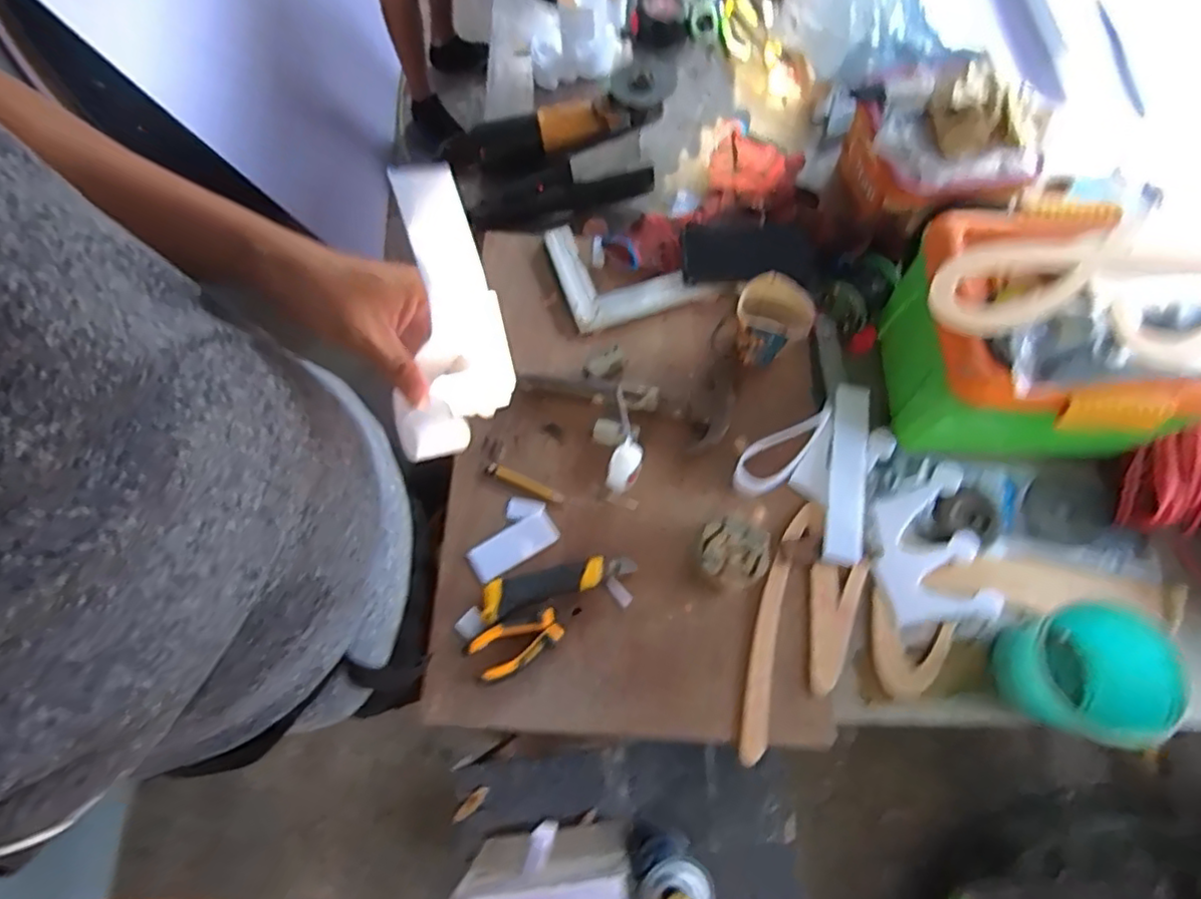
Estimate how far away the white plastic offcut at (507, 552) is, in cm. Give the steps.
Edge pixels: (472, 570), (553, 522)
Actual size across the line of sight ≈ 10.3 cm
Apparent size = √((553 − 472)² + (570 − 522)²) = 94 px
Focal length ≈ 650 px
Distance = focal length × actual size ÷ apparent size = 650 × 10.3 ÷ 94 = 71.2 cm
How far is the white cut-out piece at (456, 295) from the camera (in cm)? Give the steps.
Edge pixels: (446, 164), (452, 454)
Actual size across the line of sight ≈ 19.3 cm
Apparent size = √((452 − 446)² + (454 − 164)²) = 290 px
Distance = focal length × actual size ÷ apparent size = 650 × 19.3 ÷ 290 = 43.3 cm
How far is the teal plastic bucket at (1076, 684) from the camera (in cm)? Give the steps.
Edge pixels: (991, 674), (1188, 674)
Actual size across the line of sight ≈ 19.2 cm
Apparent size = 1188 − 991 = 197 px
Distance = focal length × actual size ÷ apparent size = 650 × 19.2 ÷ 197 = 63.4 cm
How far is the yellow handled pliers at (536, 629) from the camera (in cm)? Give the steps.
Edge pixels: (466, 653), (554, 609)
Actual size across the line of sight ≈ 10.2 cm
Apparent size = √((554 − 466)² + (653 − 609)²) = 98 px
Distance = focal length × actual size ÷ apparent size = 650 × 10.2 ÷ 98 = 67.7 cm
